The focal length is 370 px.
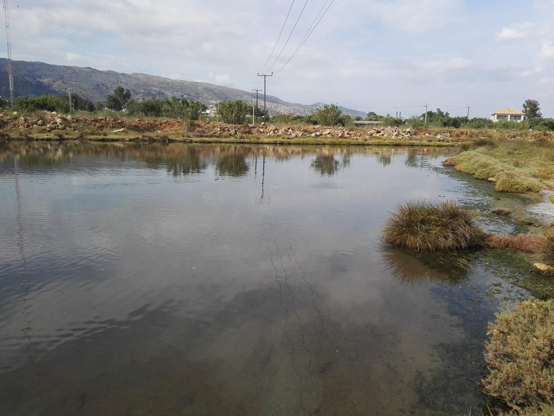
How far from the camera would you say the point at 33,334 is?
5.16 metres

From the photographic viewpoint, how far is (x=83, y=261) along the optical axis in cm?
759

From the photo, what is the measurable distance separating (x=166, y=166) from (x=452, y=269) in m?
18.7

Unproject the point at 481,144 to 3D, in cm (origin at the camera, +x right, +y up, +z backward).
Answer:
(2156, 667, -3916)

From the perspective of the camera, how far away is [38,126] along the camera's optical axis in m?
43.5

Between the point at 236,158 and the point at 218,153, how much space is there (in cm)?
381

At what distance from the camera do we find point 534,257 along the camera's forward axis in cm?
845

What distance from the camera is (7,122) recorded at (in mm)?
43500

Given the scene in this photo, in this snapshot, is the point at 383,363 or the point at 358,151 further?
the point at 358,151

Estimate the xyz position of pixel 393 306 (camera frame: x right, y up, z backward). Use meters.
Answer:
(2.01, -1.71, -6.42)

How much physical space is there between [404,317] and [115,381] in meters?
4.34

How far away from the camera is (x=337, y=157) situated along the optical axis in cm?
3366

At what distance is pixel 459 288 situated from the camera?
725cm

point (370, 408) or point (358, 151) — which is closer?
point (370, 408)

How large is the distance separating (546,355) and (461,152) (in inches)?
1416

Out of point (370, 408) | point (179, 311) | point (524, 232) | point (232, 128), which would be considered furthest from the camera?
point (232, 128)

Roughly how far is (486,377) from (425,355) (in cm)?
76

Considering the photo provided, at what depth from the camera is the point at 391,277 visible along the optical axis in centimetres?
766

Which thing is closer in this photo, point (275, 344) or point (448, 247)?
point (275, 344)

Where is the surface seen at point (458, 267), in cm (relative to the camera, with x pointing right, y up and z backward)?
(404, -133, -826)

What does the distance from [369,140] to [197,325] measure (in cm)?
5189

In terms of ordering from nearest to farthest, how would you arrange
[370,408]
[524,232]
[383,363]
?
[370,408], [383,363], [524,232]

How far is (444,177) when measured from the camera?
22750 millimetres
